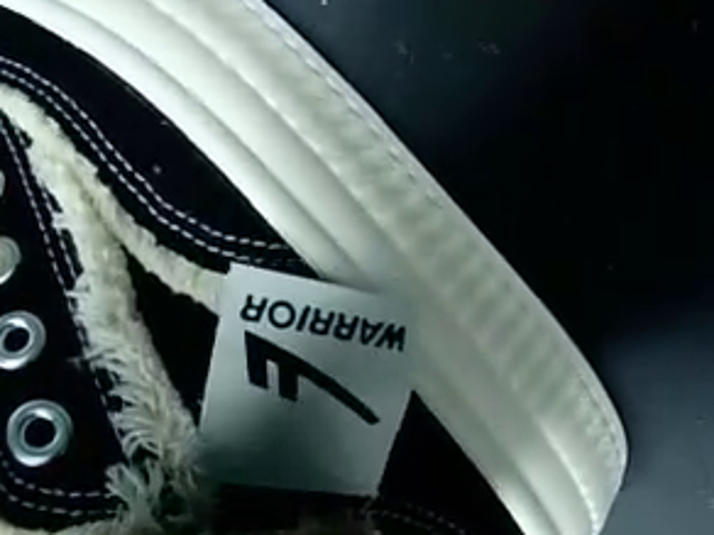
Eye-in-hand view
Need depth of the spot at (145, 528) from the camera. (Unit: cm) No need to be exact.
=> 7 centimeters
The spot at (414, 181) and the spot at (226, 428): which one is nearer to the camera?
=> The spot at (226, 428)
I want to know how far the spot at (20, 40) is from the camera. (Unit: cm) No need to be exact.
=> 9 centimeters
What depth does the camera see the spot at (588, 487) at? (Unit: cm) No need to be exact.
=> 10 centimeters
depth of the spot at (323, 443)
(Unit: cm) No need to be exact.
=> 8 centimeters
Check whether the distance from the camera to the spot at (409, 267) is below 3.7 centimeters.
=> Nope
